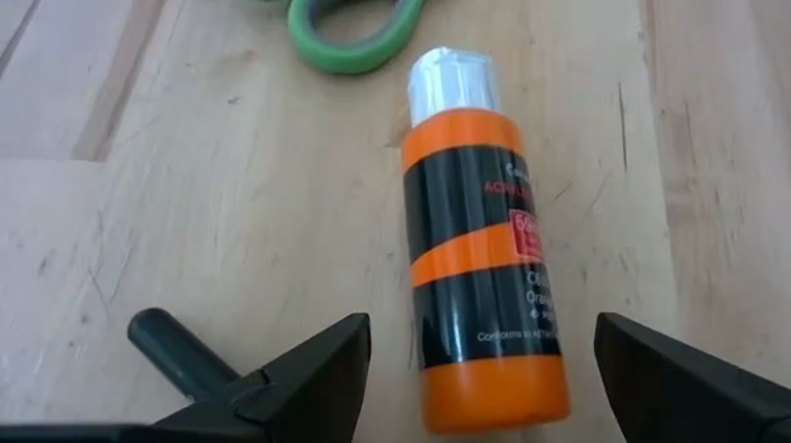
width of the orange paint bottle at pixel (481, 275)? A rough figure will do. 3 cm
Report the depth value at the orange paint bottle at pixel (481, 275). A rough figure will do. 10 cm
